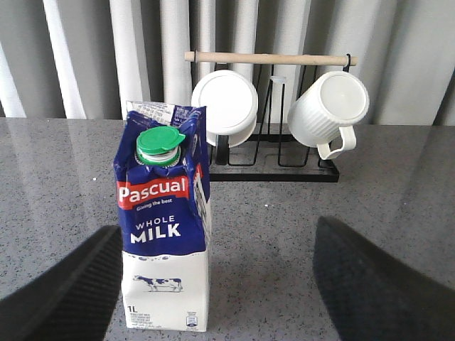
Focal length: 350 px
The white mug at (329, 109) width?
4.5 inches

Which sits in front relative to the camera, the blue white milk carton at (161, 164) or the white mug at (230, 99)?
The blue white milk carton

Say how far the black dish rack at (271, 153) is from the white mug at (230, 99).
7.3 inches

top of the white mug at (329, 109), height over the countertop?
6.6 inches

